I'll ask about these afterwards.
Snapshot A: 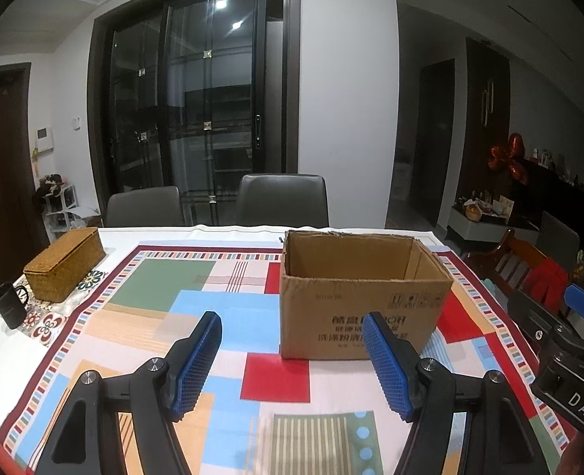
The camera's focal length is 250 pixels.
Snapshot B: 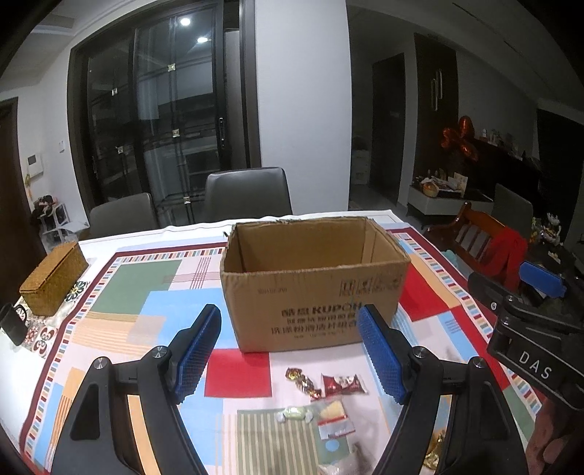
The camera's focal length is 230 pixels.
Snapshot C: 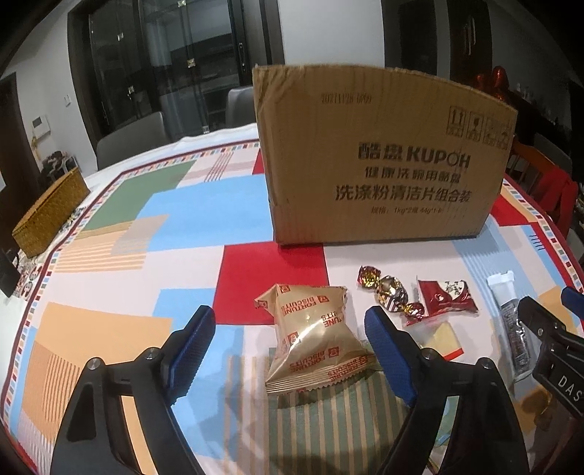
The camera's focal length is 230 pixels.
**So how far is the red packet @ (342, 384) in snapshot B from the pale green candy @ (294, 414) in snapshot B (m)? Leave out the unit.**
0.074

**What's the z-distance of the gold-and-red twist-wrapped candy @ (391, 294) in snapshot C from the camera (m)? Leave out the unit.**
0.145

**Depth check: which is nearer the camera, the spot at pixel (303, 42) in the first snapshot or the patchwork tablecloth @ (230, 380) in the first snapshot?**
patchwork tablecloth @ (230, 380) in the first snapshot

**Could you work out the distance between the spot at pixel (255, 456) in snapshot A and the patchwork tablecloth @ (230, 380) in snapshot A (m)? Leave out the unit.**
0.121

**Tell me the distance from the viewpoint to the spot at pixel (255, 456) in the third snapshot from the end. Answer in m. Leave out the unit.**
0.203

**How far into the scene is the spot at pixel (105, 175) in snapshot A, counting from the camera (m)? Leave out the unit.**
1.506

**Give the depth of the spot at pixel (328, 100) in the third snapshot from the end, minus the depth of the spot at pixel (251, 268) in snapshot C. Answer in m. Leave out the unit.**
1.044

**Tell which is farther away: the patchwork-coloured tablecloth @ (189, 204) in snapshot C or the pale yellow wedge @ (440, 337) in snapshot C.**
patchwork-coloured tablecloth

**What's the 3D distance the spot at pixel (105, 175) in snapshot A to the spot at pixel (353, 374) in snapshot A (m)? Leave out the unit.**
2.072

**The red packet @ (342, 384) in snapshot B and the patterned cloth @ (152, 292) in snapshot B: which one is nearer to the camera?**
red packet

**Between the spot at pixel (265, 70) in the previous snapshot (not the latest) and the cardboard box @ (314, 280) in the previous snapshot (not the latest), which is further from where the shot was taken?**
spot at pixel (265, 70) in the previous snapshot (not the latest)

